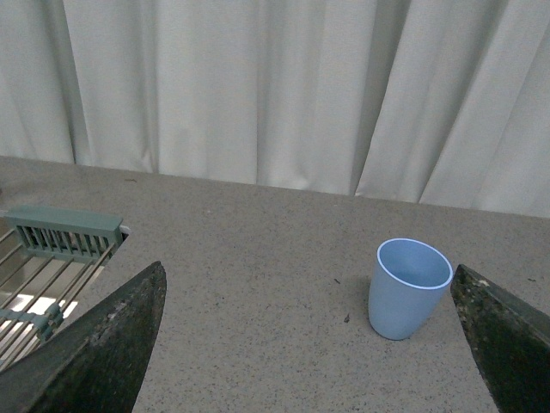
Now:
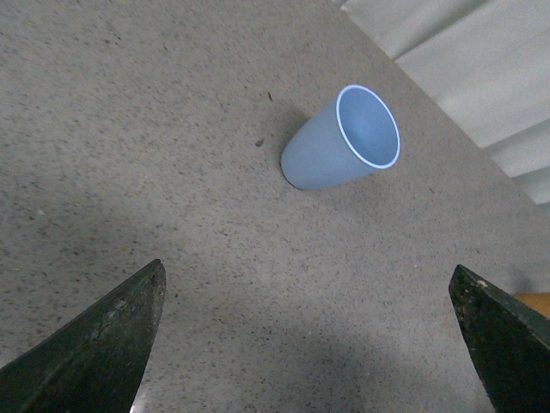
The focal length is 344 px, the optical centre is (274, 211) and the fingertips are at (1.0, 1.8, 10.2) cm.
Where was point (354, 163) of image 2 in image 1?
[419, 294]
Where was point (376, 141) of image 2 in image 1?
[431, 268]
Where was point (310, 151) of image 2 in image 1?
[383, 304]
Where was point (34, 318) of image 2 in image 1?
out of view
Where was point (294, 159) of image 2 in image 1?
[377, 317]
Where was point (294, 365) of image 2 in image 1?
out of view
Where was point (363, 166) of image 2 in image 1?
[428, 292]
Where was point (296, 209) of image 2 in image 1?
[407, 359]
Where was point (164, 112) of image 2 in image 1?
[268, 331]
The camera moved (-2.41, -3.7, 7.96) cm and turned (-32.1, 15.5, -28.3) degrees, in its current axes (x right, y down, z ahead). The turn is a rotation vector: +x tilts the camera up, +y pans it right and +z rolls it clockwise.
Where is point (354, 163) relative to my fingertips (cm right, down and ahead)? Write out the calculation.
Match in image 1: (419, 294)
Lens distortion: small
With the camera's turn undone = (419, 294) rotated by (32.1, -15.5, 28.3) degrees = (313, 137)
Parallax in x = 313 - 354 = -41 px
Pixels from centre = 313 - 274 = 39 px
Depth = (focal length × move right - pixels from centre × move ahead) / parallax = (344 × (-2.41) - 39 × 7.96) / (-41) = (-829.04 - 310.44) / (-41) = -1139.48 / (-41) = 27.8 cm
Right of the camera = (x - centre x) × depth / focal length = (354 - 274) × 27.8 / 344 = 6.5 cm
Down from the camera = (y - centre y) × depth / focal length = (163 - 211) × 27.8 / 344 = -3.9 cm
Offset = (right, down, depth) - fingertips = (6.5, -3.9, 27.8) - (1.0, 1.8, 10.2) = (5.5, -5.7, 17.6) cm
Would the fingertips close on that exact spot? no
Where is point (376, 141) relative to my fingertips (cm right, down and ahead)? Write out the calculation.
Match in image 1: (431, 268)
Lens distortion: small
With the camera's turn undone = (431, 268) rotated by (32.1, -15.5, 28.3) degrees = (336, 122)
Parallax in x = 336 - 376 = -40 px
Pixels from centre = 336 - 274 = 62 px
Depth = (focal length × move right - pixels from centre × move ahead) / parallax = (344 × (-2.41) - 62 × 7.96) / (-40) = (-829.04 - 493.52) / (-40) = -1322.56 / (-40) = 33.1 cm
Right of the camera = (x - centre x) × depth / focal length = (376 - 274) × 33.1 / 344 = 9.8 cm
Down from the camera = (y - centre y) × depth / focal length = (141 - 211) × 33.1 / 344 = -6.7 cm
Offset = (right, down, depth) - fingertips = (9.8, -6.7, 33.1) - (1.0, 1.8, 10.2) = (8.8, -8.5, 22.9) cm
Would the fingertips close on that exact spot? no
